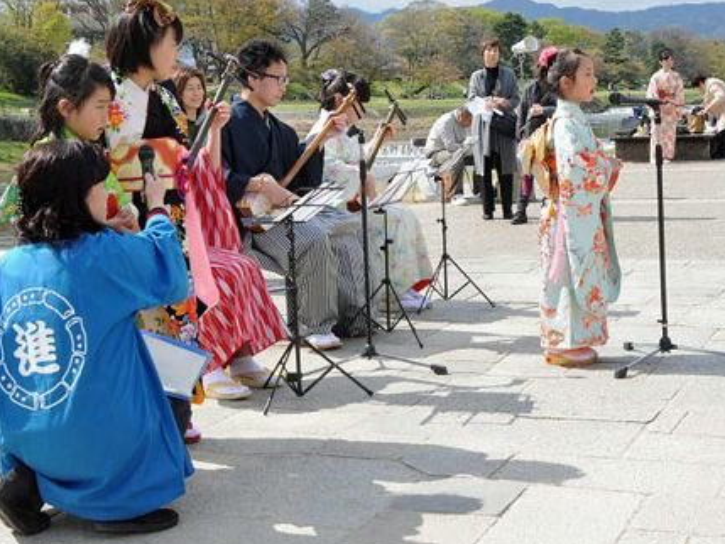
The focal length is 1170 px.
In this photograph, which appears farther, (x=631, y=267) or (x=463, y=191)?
(x=463, y=191)

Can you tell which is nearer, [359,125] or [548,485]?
[548,485]

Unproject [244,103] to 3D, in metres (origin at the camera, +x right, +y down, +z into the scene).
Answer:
(-0.64, -0.91, 6.27)

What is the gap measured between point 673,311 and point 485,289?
5.17ft

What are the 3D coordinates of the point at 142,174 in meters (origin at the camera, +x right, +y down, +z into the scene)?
(-0.86, -0.38, 4.52)

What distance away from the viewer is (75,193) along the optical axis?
379 centimetres

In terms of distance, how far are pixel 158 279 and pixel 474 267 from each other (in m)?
5.81

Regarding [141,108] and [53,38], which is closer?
[141,108]

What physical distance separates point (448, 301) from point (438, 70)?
7237 cm

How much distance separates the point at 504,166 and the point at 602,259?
21.8 ft

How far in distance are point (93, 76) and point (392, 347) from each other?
9.53ft

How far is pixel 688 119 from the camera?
2105 centimetres

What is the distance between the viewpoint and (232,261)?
17.9 feet

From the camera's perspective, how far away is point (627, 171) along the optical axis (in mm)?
18790

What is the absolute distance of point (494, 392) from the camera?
5.49 meters

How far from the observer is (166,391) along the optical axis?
426 cm

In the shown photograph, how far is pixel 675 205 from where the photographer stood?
43.2 ft

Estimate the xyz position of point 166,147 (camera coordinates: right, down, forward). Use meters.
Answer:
(-0.80, -0.51, 4.74)

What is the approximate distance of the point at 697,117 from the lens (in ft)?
66.2

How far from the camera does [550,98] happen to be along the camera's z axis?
11667 millimetres

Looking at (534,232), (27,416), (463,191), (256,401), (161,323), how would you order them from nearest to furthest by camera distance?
1. (27,416)
2. (161,323)
3. (256,401)
4. (534,232)
5. (463,191)

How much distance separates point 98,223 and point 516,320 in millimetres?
3897

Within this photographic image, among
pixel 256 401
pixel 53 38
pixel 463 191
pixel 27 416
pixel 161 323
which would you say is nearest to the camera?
pixel 27 416
